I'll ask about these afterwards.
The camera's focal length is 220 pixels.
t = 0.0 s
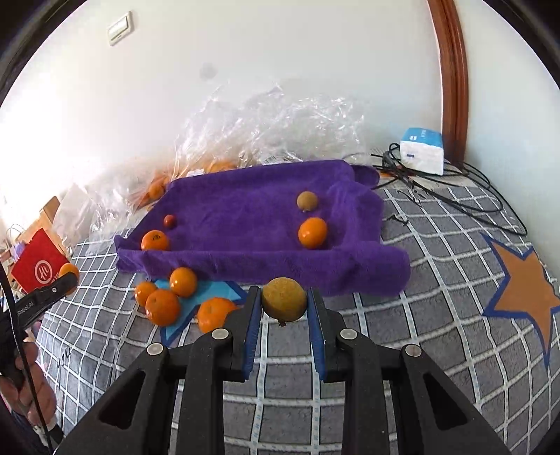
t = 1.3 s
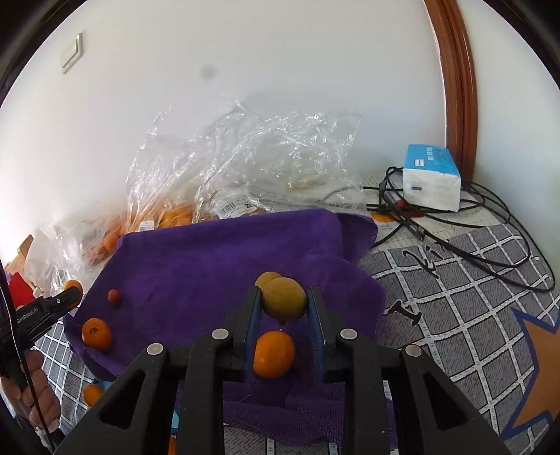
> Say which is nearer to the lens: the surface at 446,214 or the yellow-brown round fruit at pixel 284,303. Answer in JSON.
{"estimate": "yellow-brown round fruit at pixel 284,303"}
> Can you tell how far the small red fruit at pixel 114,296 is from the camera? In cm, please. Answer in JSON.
{"estimate_cm": 21.6}
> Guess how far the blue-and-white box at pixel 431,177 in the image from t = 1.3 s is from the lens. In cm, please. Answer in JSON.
{"estimate_cm": 23.1}
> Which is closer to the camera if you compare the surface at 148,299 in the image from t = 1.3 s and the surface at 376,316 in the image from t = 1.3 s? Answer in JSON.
{"estimate": "surface at 376,316 in the image from t = 1.3 s"}
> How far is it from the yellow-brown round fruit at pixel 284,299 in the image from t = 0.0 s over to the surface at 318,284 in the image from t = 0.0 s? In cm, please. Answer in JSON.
{"estimate_cm": 9.6}
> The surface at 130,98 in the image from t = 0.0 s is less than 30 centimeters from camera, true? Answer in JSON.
{"estimate": false}
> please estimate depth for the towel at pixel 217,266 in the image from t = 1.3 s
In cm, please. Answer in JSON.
{"estimate_cm": 24.9}
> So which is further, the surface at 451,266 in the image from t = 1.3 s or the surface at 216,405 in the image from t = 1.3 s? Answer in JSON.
{"estimate": "surface at 451,266 in the image from t = 1.3 s"}
